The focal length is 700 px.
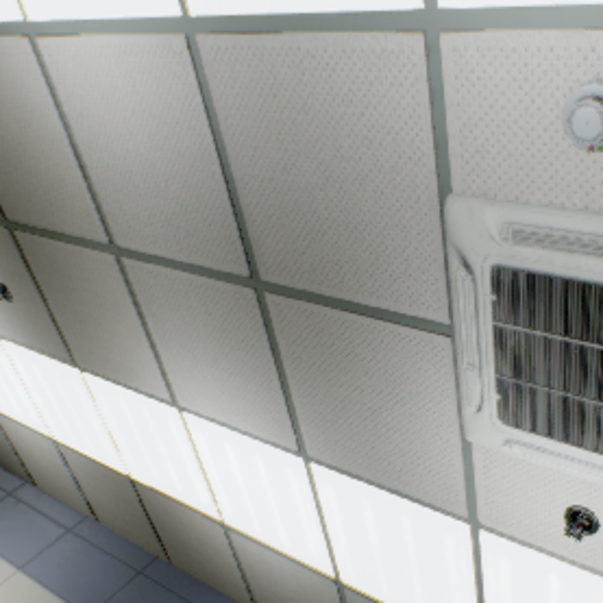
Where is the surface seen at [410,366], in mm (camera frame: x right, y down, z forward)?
(438, 264, 2710)

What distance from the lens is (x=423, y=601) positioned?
3495mm

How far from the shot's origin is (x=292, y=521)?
3999 millimetres

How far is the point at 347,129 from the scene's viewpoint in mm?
2389

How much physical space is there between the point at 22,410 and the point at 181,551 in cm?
180

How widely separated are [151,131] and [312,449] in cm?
161

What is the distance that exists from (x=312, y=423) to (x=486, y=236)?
5.10 feet

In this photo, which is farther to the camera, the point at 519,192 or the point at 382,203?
the point at 382,203

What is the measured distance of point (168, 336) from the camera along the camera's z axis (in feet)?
12.7

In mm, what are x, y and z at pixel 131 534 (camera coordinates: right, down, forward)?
(-1421, 2012, 6013)

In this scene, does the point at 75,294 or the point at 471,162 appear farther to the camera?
the point at 75,294

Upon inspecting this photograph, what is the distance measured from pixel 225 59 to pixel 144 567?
4558mm

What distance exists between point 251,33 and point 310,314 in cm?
106

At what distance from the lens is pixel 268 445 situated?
3767mm

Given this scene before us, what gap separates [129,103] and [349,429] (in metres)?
1.64

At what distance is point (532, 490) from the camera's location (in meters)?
2.57

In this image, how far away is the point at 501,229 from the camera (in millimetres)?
2087

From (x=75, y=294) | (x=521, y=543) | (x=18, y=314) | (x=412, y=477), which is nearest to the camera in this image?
(x=521, y=543)

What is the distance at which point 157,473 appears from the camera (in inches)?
195

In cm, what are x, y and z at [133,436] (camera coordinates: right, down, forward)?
(-111, 94, 487)

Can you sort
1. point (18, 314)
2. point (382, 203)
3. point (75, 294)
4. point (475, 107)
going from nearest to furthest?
point (475, 107), point (382, 203), point (75, 294), point (18, 314)

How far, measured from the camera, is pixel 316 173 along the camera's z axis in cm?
257

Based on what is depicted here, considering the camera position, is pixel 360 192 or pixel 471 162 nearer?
pixel 471 162
